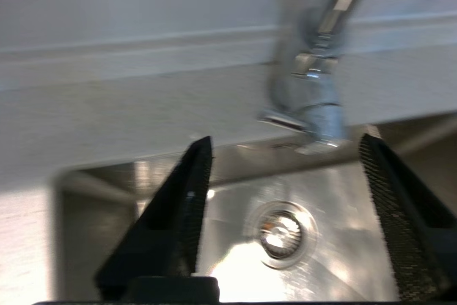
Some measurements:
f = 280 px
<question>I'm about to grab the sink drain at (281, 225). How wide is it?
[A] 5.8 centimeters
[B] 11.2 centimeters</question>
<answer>[B]</answer>
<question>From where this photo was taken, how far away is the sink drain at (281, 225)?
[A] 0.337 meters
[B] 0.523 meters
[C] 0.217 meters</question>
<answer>[B]</answer>
